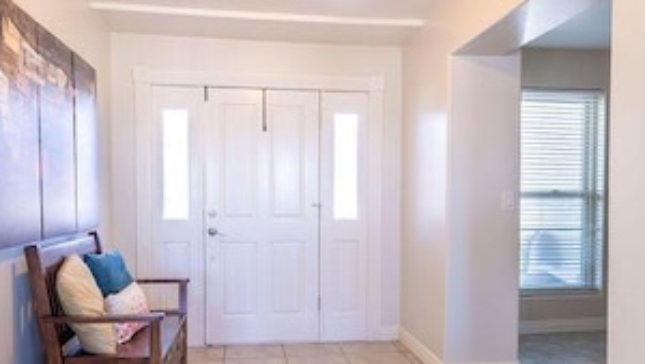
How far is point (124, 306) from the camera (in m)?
2.853
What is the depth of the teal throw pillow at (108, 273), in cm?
296.9
